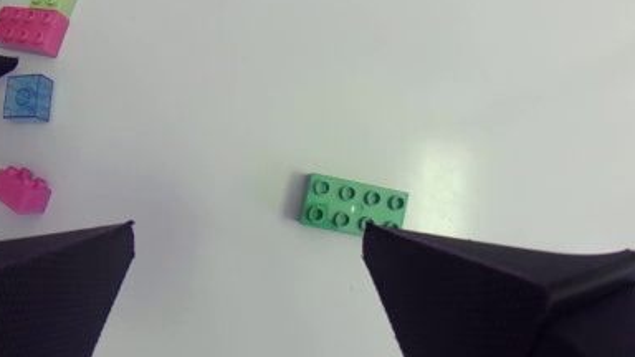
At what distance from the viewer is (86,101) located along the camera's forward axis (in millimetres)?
220

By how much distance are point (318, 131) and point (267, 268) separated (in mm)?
94

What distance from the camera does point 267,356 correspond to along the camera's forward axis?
0.233 meters

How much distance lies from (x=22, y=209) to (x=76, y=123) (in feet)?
0.237

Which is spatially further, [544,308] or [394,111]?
[394,111]

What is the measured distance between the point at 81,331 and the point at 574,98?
14.54 inches

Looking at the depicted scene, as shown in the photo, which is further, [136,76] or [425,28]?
[425,28]

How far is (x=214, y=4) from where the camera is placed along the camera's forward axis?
9.25 inches

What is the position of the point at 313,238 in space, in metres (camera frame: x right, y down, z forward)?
(-0.002, 0.039, 0.240)

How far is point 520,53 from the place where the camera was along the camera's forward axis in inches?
10.60

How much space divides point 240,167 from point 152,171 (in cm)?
5.8

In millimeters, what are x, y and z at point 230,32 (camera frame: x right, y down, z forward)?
(-57, -99, 236)

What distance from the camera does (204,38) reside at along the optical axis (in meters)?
0.233

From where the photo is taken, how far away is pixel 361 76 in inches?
9.75

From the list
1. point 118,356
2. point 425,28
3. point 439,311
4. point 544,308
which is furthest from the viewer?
point 425,28

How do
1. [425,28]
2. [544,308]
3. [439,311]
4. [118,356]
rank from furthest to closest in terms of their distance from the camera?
1. [425,28]
2. [118,356]
3. [439,311]
4. [544,308]

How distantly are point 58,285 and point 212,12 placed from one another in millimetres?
222

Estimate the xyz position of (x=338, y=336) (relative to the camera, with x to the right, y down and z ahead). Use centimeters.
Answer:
(1.7, 10.7, 24.0)

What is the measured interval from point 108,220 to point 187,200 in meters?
0.057

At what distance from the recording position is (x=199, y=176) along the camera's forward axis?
9.08 inches

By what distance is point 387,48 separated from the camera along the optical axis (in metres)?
0.251

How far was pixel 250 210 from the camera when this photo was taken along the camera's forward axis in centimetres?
23.5

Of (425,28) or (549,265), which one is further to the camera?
(425,28)
